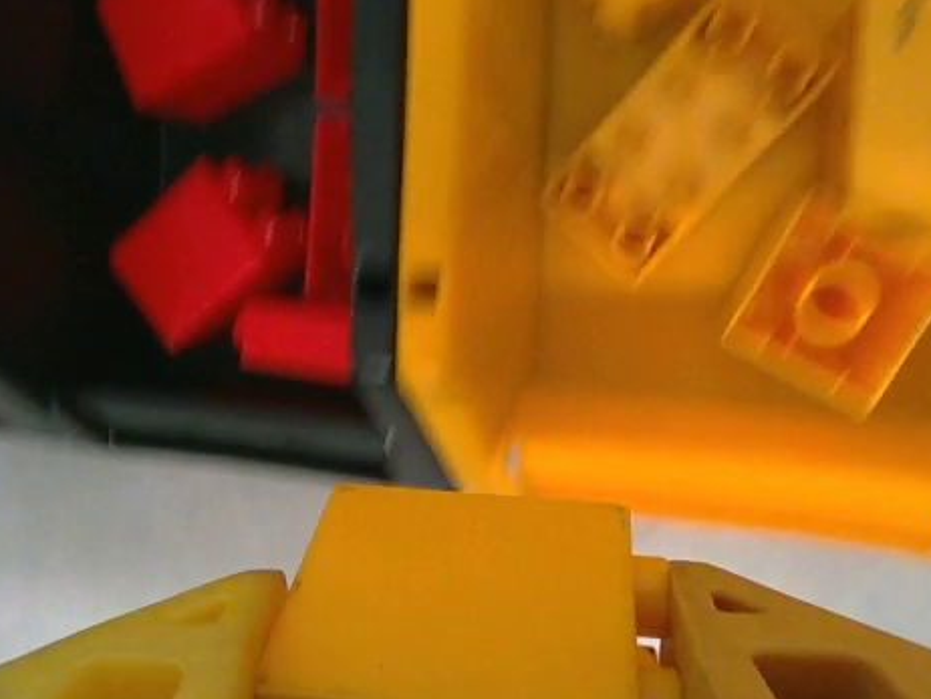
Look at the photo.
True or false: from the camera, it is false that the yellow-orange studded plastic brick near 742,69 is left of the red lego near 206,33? true
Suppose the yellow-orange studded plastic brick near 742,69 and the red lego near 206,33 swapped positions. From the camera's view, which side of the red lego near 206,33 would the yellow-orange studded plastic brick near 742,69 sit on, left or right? left
